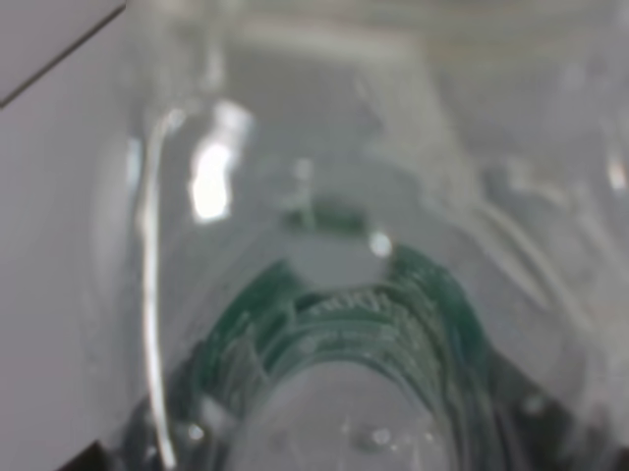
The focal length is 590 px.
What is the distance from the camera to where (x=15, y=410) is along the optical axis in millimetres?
263
